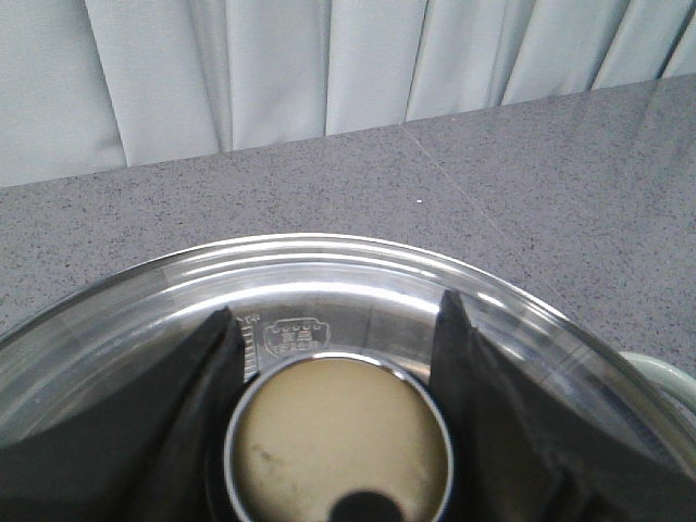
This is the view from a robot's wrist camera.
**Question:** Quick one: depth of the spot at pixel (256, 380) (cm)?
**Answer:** About 11 centimeters from the camera.

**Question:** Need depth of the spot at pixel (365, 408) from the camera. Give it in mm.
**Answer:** Estimated at 101 millimeters.

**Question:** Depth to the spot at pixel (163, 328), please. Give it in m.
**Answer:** About 0.19 meters.

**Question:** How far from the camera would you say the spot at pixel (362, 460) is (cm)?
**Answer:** 9 centimeters from the camera.

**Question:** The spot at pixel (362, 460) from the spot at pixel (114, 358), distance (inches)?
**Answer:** Somewhere around 5 inches.

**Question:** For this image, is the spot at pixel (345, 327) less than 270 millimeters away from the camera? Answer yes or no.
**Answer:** yes

